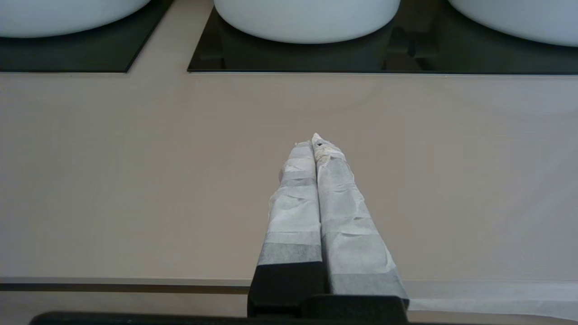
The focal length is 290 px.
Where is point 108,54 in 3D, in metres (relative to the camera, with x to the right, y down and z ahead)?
(-0.261, -0.157, 0.420)

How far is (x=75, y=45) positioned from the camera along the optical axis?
43.6 centimetres

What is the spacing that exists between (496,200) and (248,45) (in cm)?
36.2

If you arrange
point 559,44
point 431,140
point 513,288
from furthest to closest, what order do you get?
1. point 559,44
2. point 431,140
3. point 513,288

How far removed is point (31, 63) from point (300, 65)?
38.1 cm

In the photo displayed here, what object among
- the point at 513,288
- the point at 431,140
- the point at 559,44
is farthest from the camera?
the point at 559,44

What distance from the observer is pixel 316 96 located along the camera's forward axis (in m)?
0.35

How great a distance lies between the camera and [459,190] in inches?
10.52

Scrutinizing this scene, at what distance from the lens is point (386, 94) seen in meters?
0.35

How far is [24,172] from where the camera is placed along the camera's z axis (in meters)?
0.29

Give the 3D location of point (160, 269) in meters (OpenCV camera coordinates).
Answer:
(-0.102, 0.085, 0.230)

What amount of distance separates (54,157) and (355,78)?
1.163 ft

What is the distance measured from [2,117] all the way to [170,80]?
0.20m

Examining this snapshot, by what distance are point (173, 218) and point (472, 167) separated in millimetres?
288

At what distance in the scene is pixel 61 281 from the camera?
227 mm

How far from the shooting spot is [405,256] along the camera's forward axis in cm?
23.0

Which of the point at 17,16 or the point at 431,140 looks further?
the point at 17,16

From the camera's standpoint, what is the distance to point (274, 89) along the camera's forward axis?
364mm

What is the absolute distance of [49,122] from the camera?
0.34 meters

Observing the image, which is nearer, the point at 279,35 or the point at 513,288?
the point at 513,288

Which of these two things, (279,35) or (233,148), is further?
(279,35)

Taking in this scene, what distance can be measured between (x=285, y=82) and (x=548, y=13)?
0.35m

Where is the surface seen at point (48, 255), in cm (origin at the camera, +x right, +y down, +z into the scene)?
(-19.9, 7.7, 24.0)
